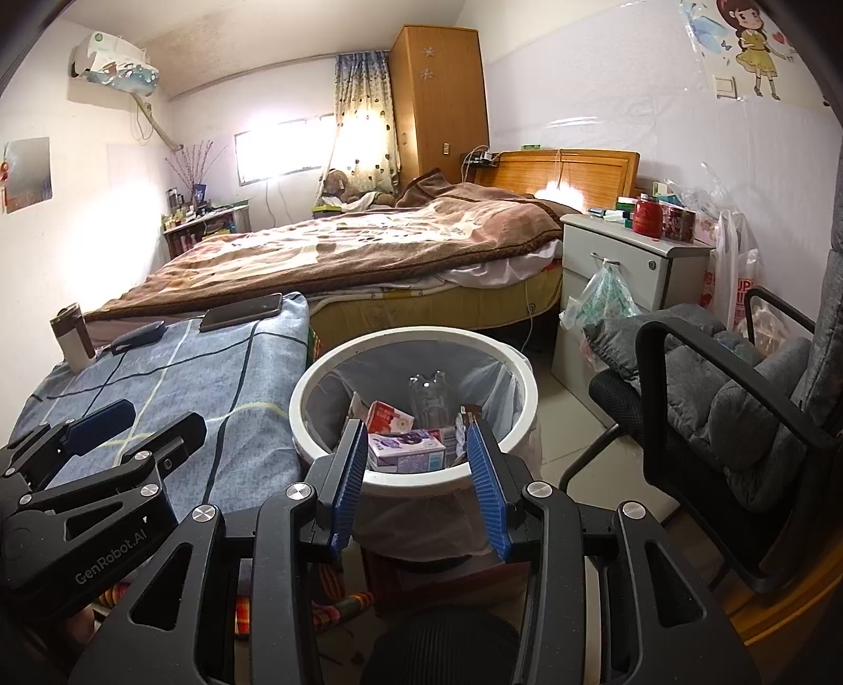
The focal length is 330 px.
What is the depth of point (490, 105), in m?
1.823
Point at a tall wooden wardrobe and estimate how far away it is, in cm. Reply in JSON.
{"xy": [440, 100], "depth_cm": 180.2}
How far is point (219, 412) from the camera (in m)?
0.299
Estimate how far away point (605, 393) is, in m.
0.451
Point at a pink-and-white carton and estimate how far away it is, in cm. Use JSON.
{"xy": [389, 417], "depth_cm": 36.7}
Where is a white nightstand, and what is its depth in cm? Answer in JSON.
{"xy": [633, 258], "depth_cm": 62.7}
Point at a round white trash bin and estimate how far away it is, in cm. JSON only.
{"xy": [414, 477], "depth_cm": 21.6}
